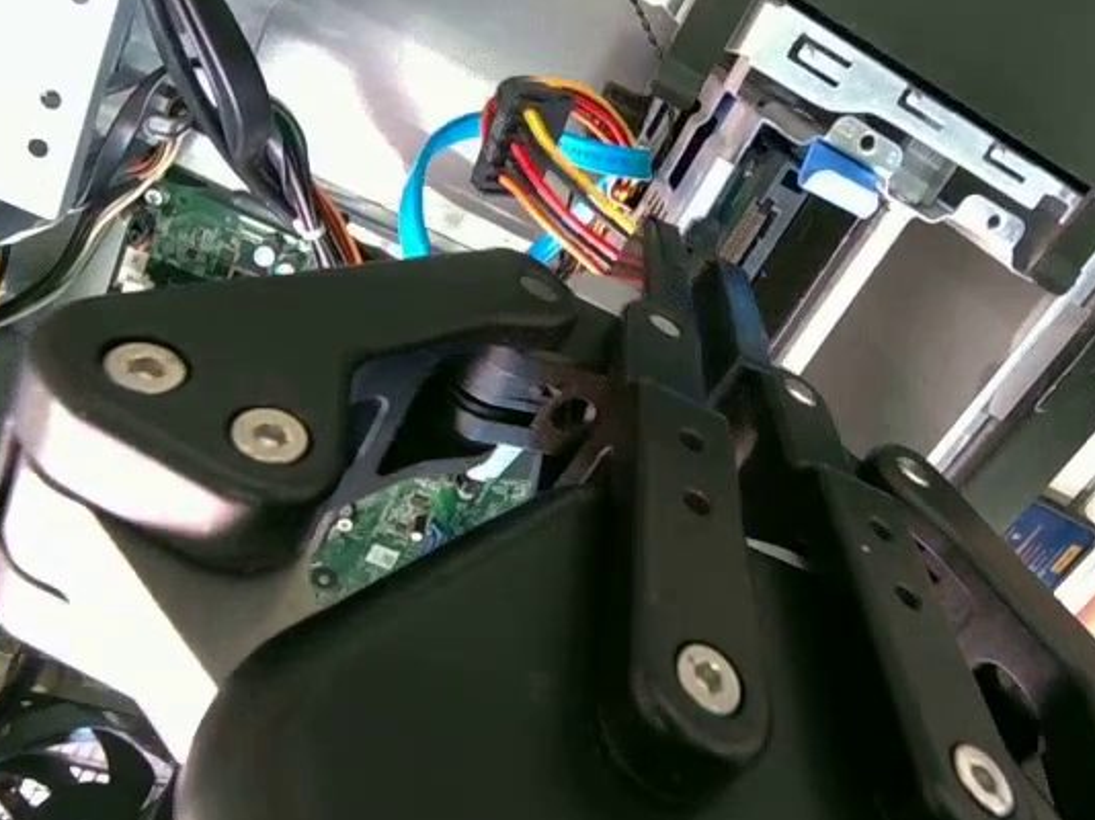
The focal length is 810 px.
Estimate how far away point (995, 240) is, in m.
0.180
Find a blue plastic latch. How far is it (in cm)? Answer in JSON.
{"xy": [829, 177], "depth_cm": 16.5}
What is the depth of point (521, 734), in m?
0.061
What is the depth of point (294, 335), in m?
0.083
